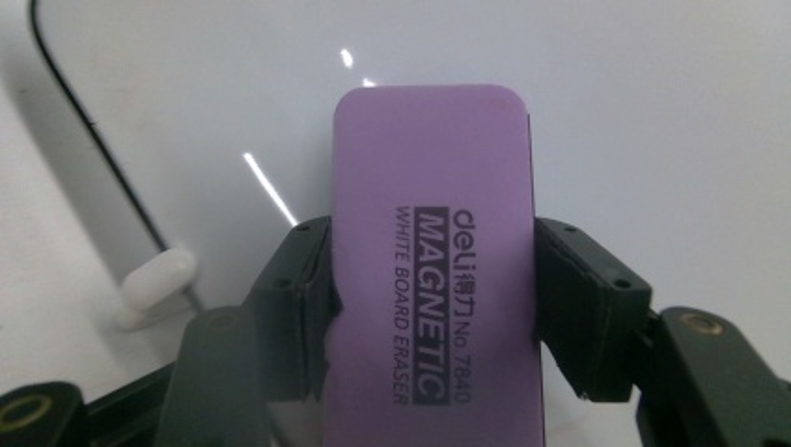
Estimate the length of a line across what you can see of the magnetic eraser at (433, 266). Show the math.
Actual span ≈ 4.3 cm
Edges: (333, 266), (532, 266)
Span in the image = 532 - 333 = 199 px
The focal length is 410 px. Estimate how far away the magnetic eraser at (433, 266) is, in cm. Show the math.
Depth = focal length × actual span / span in the image = 410 × 4.3 / 199 = 8.9 cm
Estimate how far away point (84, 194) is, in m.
0.146
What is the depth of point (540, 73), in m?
0.134
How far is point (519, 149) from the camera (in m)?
0.088
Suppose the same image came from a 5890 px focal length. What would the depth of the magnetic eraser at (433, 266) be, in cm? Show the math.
Depth = focal length × actual span / span in the image = 5890 × 4.3 / 199 = 127.3 cm
